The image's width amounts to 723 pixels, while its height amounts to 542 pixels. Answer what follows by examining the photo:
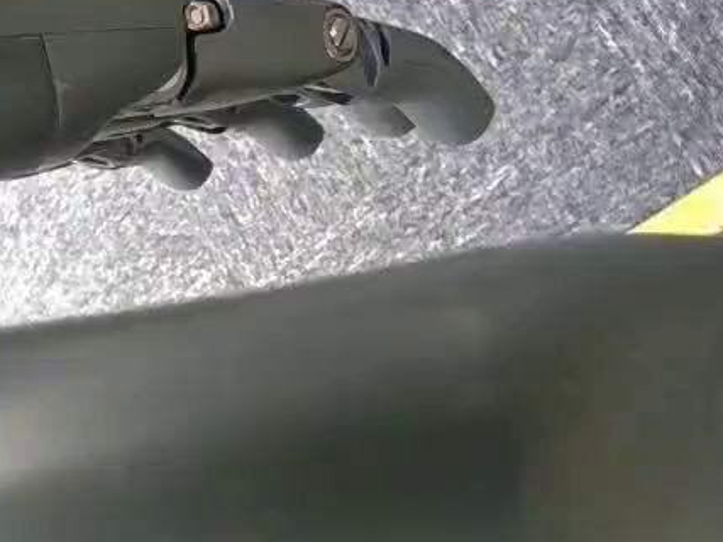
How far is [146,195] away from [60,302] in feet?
0.942

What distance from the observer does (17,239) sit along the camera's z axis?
45.39 inches

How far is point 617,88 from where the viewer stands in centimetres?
60.3

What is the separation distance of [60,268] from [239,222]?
1.322 ft

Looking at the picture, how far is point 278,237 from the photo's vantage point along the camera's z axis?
2.728 feet

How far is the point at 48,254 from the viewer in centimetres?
110.8

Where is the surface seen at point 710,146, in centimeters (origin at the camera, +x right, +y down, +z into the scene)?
(25.6, -9.1, 57.1)

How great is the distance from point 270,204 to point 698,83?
444 millimetres

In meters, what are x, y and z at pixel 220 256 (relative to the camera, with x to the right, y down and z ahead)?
(-0.176, -0.018, 0.891)

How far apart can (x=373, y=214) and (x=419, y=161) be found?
0.075 metres

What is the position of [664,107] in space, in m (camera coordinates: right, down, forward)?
(0.228, -0.124, 0.585)

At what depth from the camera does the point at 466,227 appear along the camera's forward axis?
69.4 centimetres

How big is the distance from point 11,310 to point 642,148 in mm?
1038

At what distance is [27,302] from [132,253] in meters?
0.307

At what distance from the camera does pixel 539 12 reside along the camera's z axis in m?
0.632

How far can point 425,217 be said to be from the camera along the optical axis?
71.7 cm

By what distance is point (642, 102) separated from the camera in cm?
59.5

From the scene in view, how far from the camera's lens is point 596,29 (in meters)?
0.608

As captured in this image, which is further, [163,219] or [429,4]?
[163,219]
